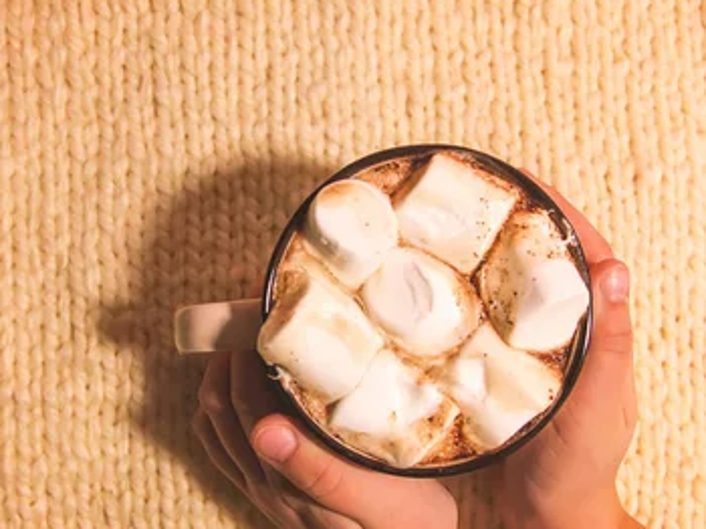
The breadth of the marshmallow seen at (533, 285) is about 2.6 centimetres.
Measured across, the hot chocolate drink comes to 8.2 centimetres.
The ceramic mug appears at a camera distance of 40.0 centimetres.
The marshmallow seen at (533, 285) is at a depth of 38.7 centimetres.
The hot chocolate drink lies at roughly 38.5 centimetres from the camera.
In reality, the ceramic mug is 11.2 centimetres wide.
